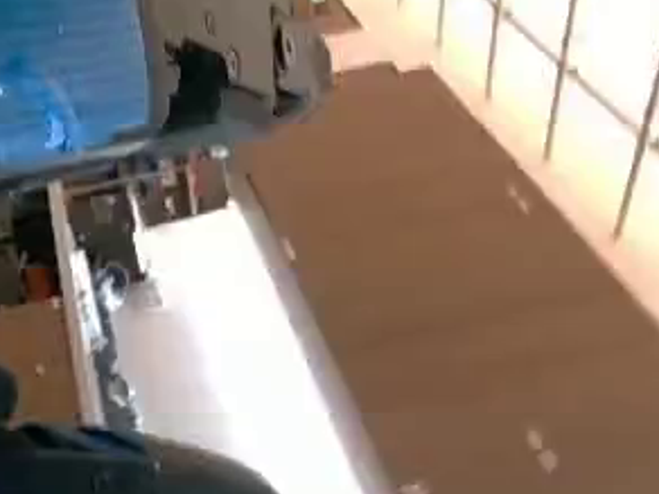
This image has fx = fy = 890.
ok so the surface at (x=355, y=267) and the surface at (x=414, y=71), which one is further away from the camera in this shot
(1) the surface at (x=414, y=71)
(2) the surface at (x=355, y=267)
1

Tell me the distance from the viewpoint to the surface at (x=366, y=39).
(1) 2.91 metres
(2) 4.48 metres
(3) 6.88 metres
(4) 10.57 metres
2

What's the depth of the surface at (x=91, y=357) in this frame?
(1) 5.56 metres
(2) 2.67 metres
2

